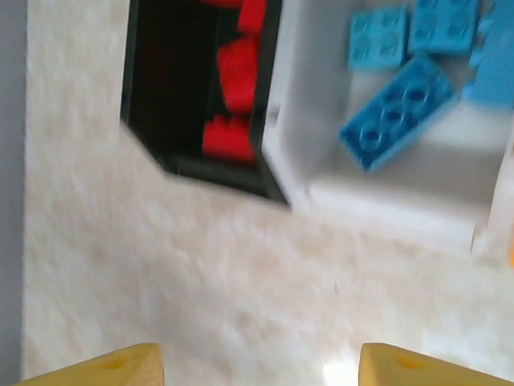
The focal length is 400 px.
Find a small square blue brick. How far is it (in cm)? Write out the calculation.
Position in the image: (376, 39)
Opposite edges: (378, 9), (378, 68)
Size in the image = 68 - 9 = 59 px
Physical size ≈ 3.4 cm
Depth = focal length × physical size / size in the image = 400 × 3.4 / 59 = 23.1 cm
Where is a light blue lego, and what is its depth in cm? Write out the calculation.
Position in the image: (419, 92)
Opposite edges: (378, 93), (417, 136)
Size in the image = √((417 - 378)² + (136 - 93)²) = 58 px
Physical size ≈ 3.3 cm
Depth = focal length × physical size / size in the image = 400 × 3.3 / 58 = 22.8 cm
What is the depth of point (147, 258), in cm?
39.4
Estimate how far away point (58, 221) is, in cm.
48.0
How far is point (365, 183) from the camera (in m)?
0.26
